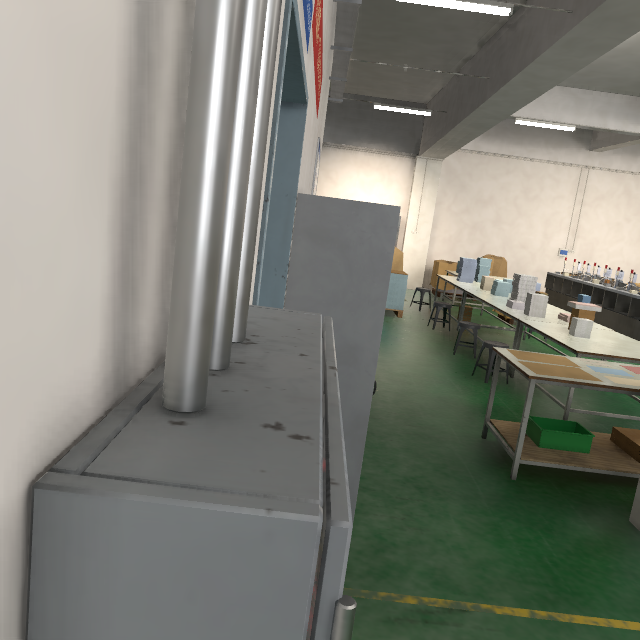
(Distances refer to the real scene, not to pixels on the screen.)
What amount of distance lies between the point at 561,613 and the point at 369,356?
1562 mm

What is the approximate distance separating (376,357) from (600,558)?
193.6 cm

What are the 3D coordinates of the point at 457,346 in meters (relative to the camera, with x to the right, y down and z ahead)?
(1.940, 0.374, 8.343)

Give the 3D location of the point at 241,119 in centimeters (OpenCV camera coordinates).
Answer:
(-5.7, -14.6, 43.1)

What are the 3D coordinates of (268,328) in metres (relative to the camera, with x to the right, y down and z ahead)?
(-0.057, 0.009, 0.653)

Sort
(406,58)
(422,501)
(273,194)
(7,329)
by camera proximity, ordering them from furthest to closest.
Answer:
1. (406,58)
2. (422,501)
3. (273,194)
4. (7,329)

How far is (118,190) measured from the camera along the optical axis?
1.084ft

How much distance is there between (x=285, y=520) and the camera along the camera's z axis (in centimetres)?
26.3

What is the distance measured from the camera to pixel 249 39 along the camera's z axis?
0.421 metres

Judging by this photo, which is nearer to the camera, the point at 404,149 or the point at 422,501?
the point at 422,501

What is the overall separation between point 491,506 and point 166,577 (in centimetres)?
393.8

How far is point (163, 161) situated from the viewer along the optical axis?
0.413 meters

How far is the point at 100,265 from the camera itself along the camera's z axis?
0.317 metres

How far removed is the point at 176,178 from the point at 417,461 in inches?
166.52

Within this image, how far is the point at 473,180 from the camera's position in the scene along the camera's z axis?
15642mm

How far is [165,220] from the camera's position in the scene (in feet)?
1.439

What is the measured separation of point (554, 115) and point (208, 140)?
13.144 meters

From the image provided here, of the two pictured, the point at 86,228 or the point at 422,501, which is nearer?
the point at 86,228

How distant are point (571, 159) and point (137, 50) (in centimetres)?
1703.5

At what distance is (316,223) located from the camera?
2.579m

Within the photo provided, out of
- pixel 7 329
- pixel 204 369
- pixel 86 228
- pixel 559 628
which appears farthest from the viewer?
pixel 559 628

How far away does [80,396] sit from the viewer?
31.2cm

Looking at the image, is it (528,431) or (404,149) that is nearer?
(528,431)
